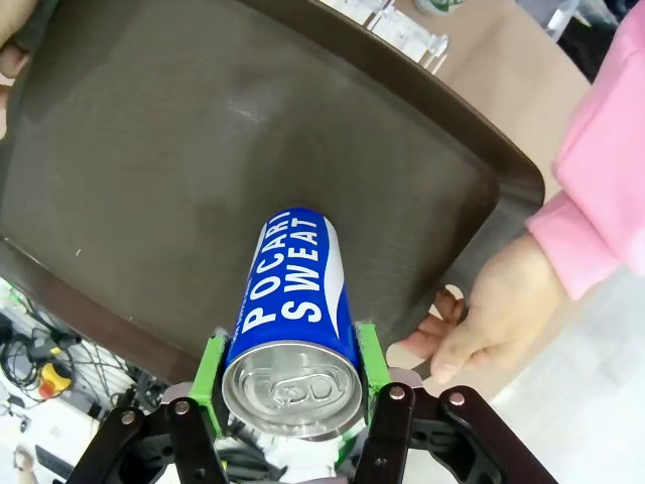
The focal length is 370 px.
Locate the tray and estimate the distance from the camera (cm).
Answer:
(151, 131), 21.2 cm

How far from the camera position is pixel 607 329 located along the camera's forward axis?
1324 millimetres

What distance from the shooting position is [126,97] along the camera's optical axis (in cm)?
20.1

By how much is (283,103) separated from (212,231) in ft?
0.322

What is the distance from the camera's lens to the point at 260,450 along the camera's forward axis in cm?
82.5

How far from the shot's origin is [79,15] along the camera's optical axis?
17.0 centimetres

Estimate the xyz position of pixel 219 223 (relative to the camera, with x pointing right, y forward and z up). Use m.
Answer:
(-0.071, 0.241, 0.019)

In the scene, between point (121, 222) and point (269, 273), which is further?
point (121, 222)

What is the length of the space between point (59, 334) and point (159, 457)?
2.559 feet

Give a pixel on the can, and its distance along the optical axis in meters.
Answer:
(287,301), 0.130 meters

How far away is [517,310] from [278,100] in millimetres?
189

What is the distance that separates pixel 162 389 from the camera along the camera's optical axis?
2.415 ft

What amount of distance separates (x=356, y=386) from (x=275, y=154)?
15.7cm

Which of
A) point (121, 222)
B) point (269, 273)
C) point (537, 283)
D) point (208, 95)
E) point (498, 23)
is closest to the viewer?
point (269, 273)

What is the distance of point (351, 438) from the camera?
818 millimetres

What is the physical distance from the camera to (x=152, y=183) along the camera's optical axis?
0.226m

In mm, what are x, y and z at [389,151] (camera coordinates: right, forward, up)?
(42, 226, 64)

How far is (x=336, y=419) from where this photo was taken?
0.120 meters

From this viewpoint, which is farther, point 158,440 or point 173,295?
point 173,295
